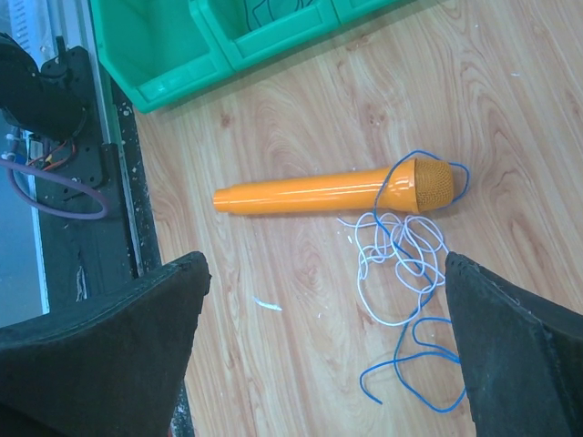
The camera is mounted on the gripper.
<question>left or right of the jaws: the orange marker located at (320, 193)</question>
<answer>left</answer>
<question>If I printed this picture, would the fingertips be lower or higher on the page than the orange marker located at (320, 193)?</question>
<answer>lower</answer>
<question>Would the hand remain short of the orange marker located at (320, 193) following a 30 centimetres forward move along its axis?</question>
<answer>no</answer>
